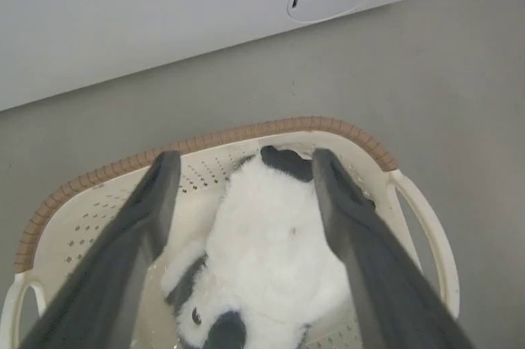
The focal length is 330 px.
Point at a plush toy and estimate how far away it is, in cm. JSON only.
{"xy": [255, 280], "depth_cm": 26.2}
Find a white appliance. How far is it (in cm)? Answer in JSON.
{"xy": [2, 4], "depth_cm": 24.2}
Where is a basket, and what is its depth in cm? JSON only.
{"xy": [71, 216], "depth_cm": 28.4}
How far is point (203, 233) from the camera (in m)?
0.40
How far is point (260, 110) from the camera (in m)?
0.43
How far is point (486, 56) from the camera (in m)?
0.45
